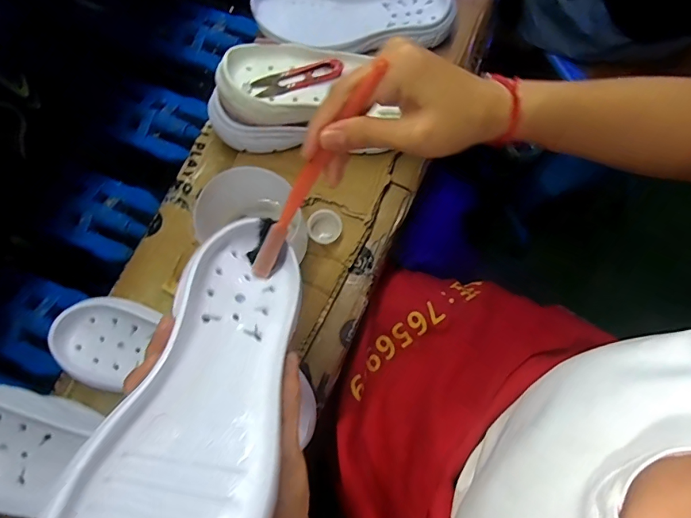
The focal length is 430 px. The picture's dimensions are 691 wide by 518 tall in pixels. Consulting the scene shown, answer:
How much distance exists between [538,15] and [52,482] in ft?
3.207

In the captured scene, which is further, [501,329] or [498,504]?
[501,329]

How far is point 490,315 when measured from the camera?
1.630 ft

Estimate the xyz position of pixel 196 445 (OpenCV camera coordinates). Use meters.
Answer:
(-0.080, 0.101, 0.234)

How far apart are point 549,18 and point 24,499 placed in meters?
0.997

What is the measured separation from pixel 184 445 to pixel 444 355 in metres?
0.300

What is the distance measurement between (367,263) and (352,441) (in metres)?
0.187

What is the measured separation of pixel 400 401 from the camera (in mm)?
450

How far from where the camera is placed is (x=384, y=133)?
262 mm

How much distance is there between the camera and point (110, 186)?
1.729 feet

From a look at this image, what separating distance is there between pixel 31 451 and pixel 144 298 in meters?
0.157

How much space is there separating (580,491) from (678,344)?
0.096 meters

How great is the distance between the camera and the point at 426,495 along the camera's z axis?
390mm

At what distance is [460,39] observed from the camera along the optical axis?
1.824ft

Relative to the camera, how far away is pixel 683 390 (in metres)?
0.220

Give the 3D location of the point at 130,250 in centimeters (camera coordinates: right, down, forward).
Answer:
(-25.3, -1.0, 50.9)

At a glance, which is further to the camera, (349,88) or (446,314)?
(446,314)

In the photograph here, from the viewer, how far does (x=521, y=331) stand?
0.459 meters

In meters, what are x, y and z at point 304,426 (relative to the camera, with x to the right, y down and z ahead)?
(-0.036, 0.145, 0.375)

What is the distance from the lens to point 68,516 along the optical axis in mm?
187

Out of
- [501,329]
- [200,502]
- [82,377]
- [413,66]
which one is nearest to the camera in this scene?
[200,502]

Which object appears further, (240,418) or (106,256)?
(106,256)

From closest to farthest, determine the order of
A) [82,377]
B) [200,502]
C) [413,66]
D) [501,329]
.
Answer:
[200,502] → [413,66] → [82,377] → [501,329]
